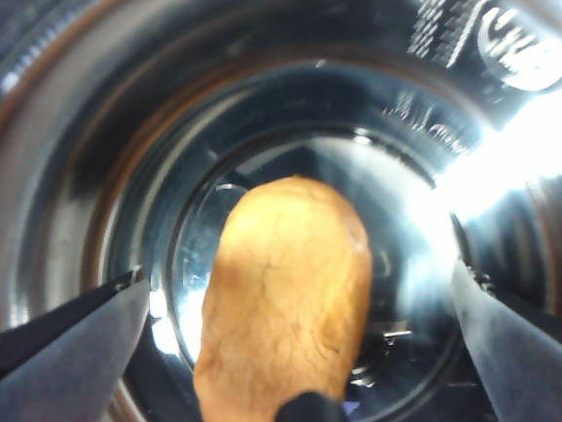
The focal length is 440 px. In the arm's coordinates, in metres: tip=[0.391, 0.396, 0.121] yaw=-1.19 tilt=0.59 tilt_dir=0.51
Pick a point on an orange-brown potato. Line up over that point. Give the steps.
Orange-brown potato: pixel (287, 294)
Where the gripper would land: (303, 279)
Gap right in the picture ≈ -0.004 m
Gap up in the picture ≈ -0.005 m
Picture right, in the arm's axes = (cos(yaw), sin(yaw)) = (cos(-1.19), sin(-1.19)) = (0.372, -0.928)
Picture up, in the arm's axes = (-sin(yaw), cos(yaw)) = (0.928, 0.372)
Move = gap right * picture right + gap up * picture up = -0.004 * (0.372, -0.928) + (-0.005) * (0.928, 0.372) = (-0.006, 0.002) m
New position = tip + move = (0.391, 0.396) + (-0.006, 0.002) = (0.385, 0.398) m
Distance to move = sqrt((-0.006)^2 + 0.002^2) = 0.006 m
Lined up before moving (within 0.02 m)? 0.006 < 0.02, so yes
